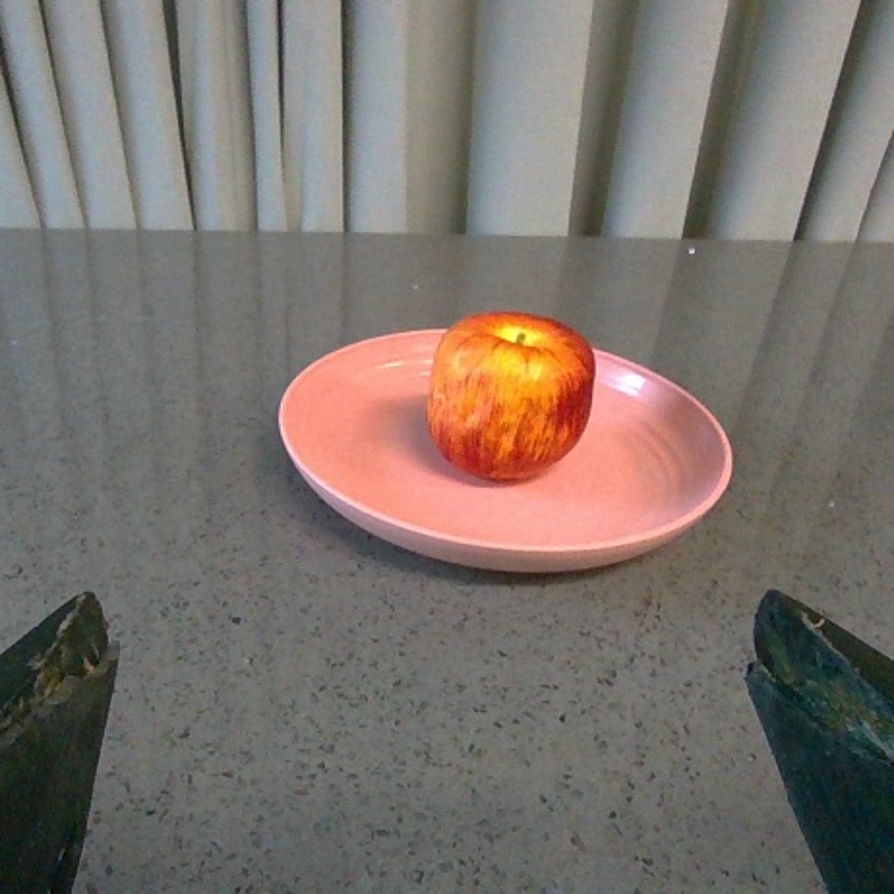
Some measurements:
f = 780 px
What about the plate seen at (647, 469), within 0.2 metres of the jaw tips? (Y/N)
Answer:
N
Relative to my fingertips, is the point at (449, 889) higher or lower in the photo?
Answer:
In the photo, the point at (449, 889) appears lower than the fingertips.
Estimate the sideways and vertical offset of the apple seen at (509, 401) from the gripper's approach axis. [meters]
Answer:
The alignment correction needed for the apple seen at (509, 401) in the tool frame is 0.054 metres to the right and 0.067 metres down.
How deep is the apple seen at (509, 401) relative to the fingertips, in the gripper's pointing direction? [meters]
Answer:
Roughly 0.189 metres ahead of the tips.
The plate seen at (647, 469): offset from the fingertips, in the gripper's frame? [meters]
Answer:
Move 0.124 metres to the right, 0.113 metres down and 0.212 metres forward.
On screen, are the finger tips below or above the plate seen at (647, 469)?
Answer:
In the frame, the finger tips are below the plate seen at (647, 469).
